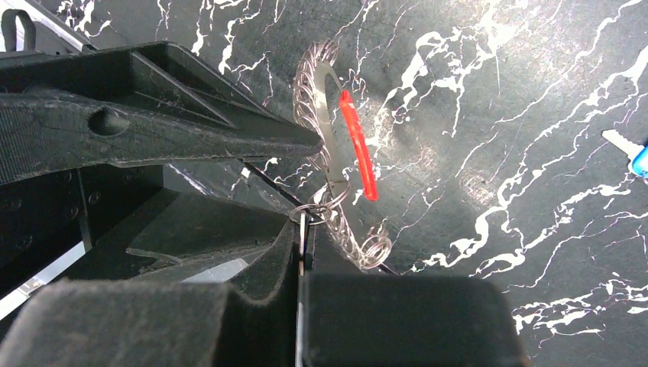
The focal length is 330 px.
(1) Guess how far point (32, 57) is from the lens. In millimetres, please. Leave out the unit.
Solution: 92
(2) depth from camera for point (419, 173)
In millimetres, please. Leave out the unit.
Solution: 322
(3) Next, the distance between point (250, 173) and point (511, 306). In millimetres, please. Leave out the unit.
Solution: 320
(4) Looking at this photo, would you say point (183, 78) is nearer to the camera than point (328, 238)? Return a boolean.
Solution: false
